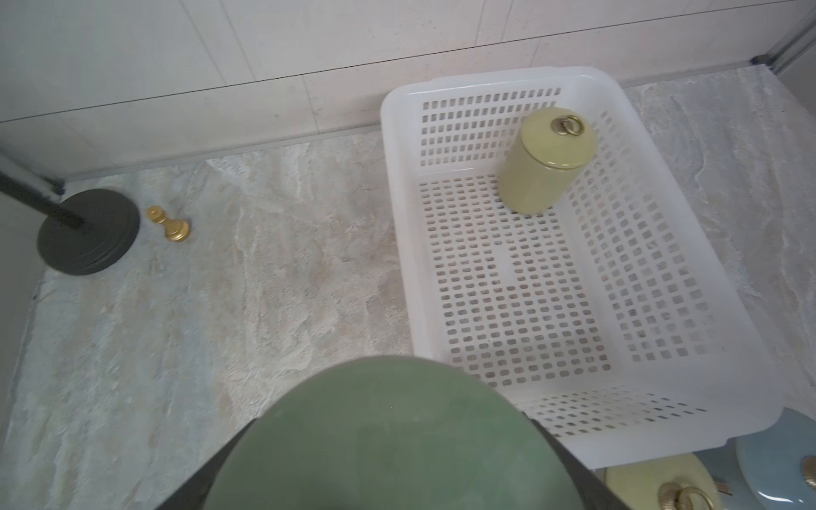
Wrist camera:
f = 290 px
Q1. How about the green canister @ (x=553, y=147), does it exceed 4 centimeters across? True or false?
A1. true

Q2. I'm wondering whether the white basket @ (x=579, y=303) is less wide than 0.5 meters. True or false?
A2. true

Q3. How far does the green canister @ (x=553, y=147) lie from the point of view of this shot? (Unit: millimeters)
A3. Roughly 290 millimeters.

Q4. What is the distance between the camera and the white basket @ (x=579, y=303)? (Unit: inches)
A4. Estimated at 12.9 inches.

